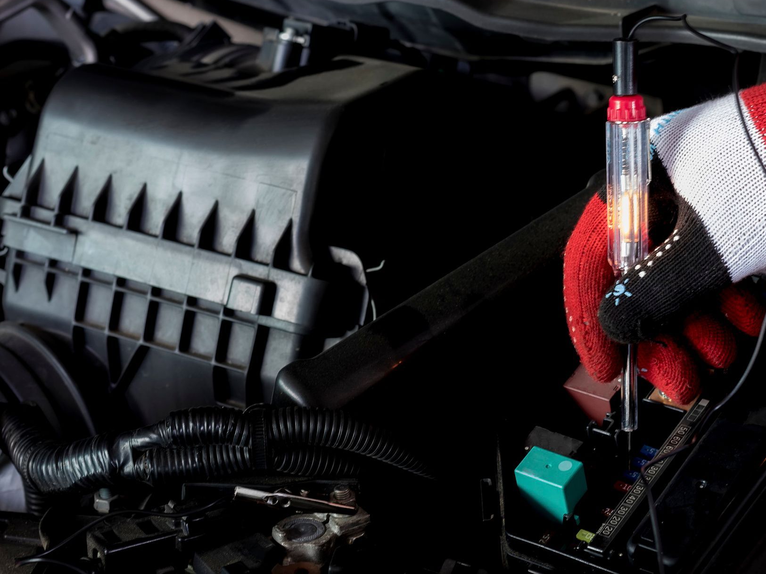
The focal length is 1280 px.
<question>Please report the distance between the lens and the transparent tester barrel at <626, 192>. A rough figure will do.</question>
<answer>59 cm.</answer>
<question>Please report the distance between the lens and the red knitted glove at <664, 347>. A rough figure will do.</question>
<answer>61 cm.</answer>
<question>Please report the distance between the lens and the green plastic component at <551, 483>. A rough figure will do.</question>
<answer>56 cm.</answer>
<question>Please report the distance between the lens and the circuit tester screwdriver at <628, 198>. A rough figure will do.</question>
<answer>59 cm.</answer>
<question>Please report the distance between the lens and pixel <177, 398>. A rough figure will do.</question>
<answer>78 cm.</answer>
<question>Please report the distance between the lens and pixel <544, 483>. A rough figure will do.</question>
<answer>56 cm.</answer>
